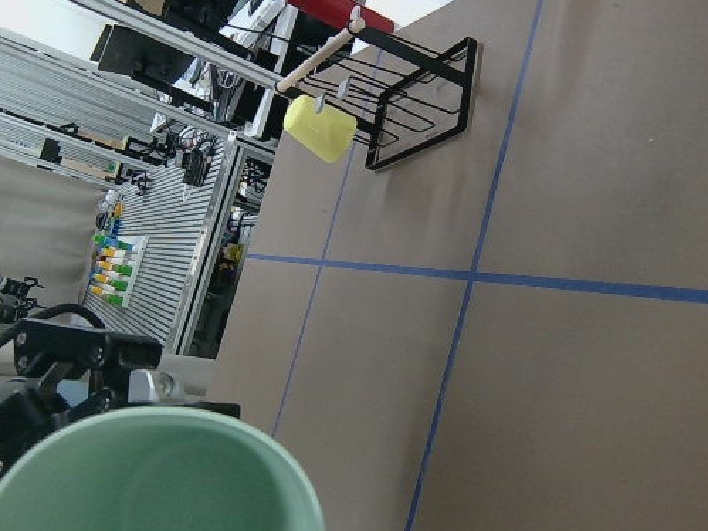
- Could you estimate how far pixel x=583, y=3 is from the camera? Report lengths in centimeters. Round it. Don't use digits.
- sixty-eight centimetres
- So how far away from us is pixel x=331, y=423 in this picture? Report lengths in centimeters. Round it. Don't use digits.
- ninety-one centimetres
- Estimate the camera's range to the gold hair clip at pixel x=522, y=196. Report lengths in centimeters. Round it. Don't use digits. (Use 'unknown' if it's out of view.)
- unknown
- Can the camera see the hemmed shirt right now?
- no
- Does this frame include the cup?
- yes
